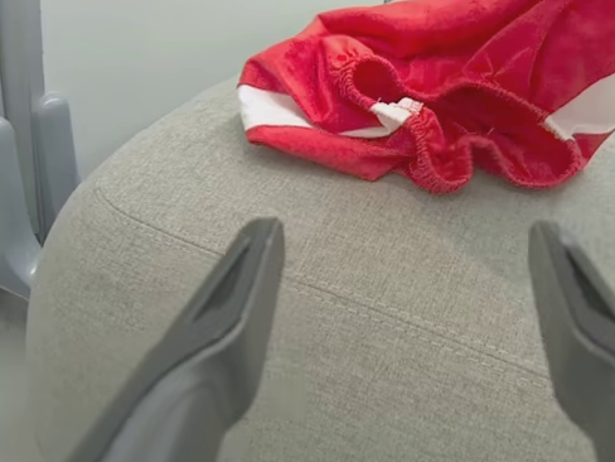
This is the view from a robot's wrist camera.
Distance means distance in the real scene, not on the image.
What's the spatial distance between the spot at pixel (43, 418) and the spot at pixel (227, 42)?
Estimated: 63.0cm.
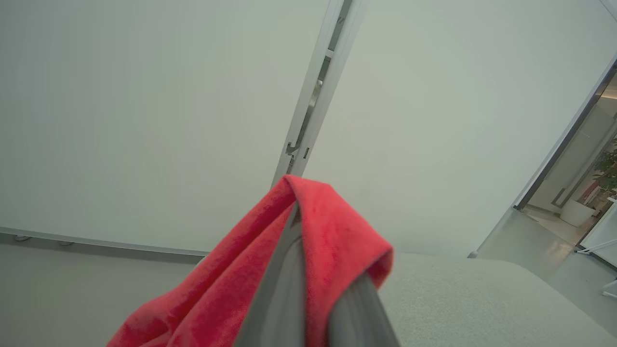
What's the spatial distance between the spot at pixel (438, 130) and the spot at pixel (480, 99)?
Estimated: 16.5cm.
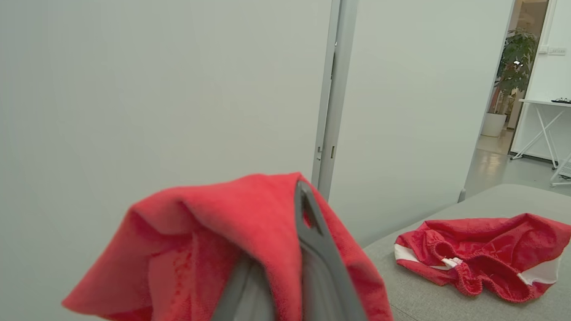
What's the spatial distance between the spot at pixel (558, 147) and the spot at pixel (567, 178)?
Estimated: 51.5cm.
